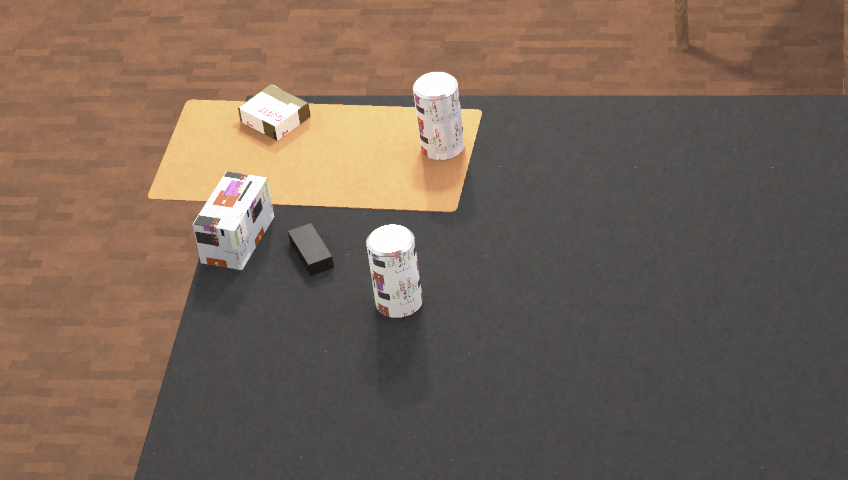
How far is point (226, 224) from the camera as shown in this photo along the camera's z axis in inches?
136.03

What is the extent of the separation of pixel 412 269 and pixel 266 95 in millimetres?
540

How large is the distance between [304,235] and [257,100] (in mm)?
328

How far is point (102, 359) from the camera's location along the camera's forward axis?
4.531m

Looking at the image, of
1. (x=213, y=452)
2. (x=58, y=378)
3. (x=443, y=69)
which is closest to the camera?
(x=213, y=452)

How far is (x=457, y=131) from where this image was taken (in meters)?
3.607

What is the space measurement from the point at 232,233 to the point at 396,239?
0.265m

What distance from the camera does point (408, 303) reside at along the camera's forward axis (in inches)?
132.45

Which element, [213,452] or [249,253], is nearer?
[213,452]

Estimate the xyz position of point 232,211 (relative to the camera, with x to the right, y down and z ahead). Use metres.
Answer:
(-0.273, -0.041, 3.476)

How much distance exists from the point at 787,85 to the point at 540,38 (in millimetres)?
544

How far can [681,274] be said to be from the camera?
3.392m

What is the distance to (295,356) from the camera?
10.976 ft

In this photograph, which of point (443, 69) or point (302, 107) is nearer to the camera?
point (302, 107)

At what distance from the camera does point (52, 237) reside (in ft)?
15.793

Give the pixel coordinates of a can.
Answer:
(394, 271)

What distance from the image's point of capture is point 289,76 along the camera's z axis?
5.136 metres

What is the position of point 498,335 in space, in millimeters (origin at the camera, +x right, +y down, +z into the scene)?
(102, 131, 3336)
